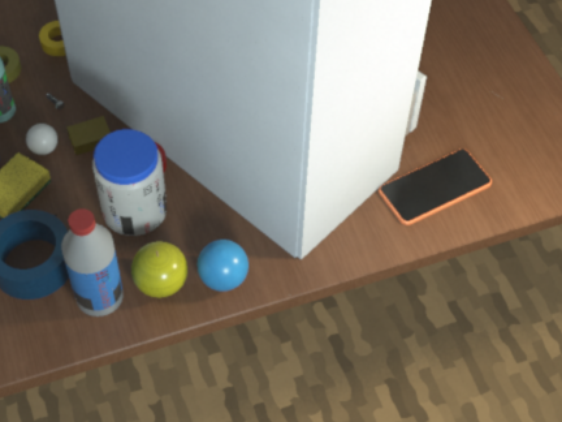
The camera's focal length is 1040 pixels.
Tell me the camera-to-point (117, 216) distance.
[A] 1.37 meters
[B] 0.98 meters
A
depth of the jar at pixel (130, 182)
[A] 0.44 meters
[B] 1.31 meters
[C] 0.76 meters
B
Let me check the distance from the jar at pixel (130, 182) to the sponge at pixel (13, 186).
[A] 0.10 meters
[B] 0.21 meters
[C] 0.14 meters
B
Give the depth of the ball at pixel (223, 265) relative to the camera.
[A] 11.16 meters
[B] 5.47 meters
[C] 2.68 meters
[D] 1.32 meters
D
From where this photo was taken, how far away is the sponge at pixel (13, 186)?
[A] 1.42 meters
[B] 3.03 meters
A
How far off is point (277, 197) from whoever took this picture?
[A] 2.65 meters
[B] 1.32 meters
B
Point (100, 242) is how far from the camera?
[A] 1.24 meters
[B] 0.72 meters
A
